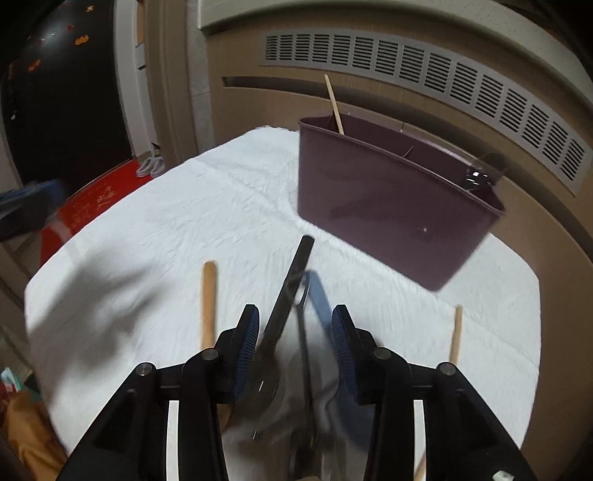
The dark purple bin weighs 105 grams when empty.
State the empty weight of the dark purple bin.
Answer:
The dark purple bin weighs 105 grams when empty.
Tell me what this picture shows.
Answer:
A black two-fingered gripper is over a white-covered table with several utensils lying on it and a dark purple bin toward the back.
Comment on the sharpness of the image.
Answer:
Somewhat soft and hazy.
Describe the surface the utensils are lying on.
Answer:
They are lying on a table covered with a white cloth or sheet.
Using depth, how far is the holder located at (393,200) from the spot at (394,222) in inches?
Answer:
approximately 0.8 in
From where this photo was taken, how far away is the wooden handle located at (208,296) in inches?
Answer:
approximately 6.8 in
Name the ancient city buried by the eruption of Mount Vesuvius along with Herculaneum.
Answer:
Pompeii
